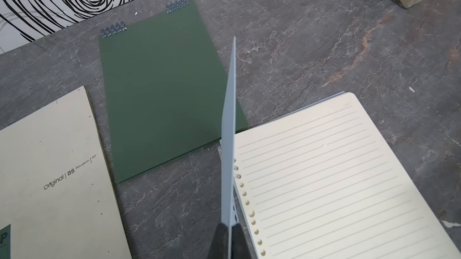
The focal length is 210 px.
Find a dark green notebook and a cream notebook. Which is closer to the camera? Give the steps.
Dark green notebook: pixel (165, 97), depth ≈ 31.8 cm
Cream notebook: pixel (39, 182), depth ≈ 28.2 cm
Comparison: 28.2 < 31.8
Closer: cream notebook
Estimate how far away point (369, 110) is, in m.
0.275
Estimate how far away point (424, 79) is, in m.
0.283
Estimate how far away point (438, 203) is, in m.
0.224
